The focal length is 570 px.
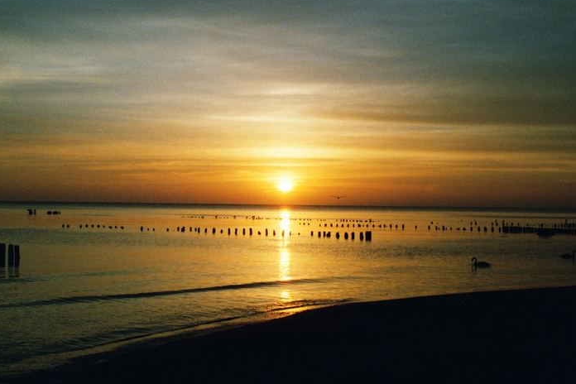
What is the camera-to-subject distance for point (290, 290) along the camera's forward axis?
25.9m

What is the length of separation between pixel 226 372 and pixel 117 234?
60.4 meters

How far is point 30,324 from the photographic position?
17.4 metres

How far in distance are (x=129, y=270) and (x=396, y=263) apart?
58.1ft

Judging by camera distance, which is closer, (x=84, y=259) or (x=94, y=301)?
(x=94, y=301)

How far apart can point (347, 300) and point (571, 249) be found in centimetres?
3784

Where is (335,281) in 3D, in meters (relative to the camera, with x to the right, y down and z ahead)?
(2.44, 4.61, 29.53)

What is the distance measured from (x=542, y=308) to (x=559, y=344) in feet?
18.9

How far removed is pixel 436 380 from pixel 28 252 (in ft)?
134

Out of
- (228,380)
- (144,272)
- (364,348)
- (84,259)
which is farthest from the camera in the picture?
(84,259)

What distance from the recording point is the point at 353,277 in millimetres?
31308

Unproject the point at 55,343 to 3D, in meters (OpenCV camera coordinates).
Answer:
(-6.15, 4.00, 15.05)

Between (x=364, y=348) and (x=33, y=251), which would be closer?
(x=364, y=348)

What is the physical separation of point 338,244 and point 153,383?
165 ft

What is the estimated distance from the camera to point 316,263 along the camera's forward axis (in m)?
39.6

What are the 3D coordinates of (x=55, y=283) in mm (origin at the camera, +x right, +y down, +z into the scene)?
(-11104, 4377, 27181)

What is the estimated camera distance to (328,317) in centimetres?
1725

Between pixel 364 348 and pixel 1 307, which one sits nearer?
pixel 364 348

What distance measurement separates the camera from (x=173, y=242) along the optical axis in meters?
58.9

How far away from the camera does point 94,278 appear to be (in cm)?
2937

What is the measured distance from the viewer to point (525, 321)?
15.5 metres

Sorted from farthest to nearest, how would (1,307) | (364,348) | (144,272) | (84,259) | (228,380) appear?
(84,259), (144,272), (1,307), (364,348), (228,380)

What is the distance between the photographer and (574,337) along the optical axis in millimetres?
13202
